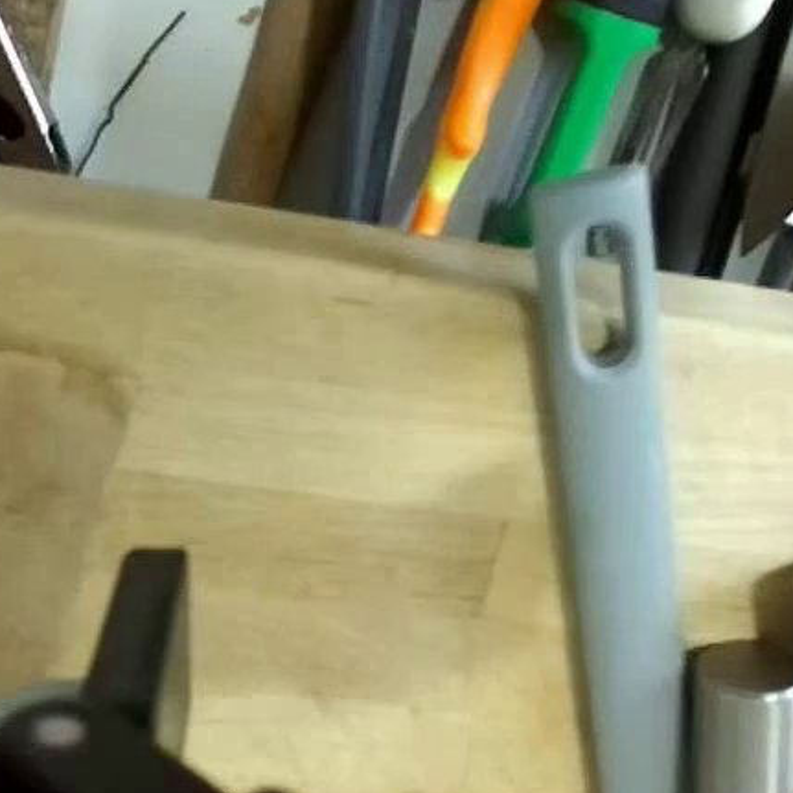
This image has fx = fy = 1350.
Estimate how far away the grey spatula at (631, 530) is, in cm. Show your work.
Physical size: about 2.1 cm
Edge pixels: (558, 536), (674, 528)
Size in the image = sqrt((674 - 558)^2 + (536 - 528)^2) = 116 px
Distance from the camera = focal length * physical size / size in the image = 1350 * 2.1 / 116 = 24.4 cm
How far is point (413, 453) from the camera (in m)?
0.25
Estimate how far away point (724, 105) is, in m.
0.40
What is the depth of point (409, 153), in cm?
39.8
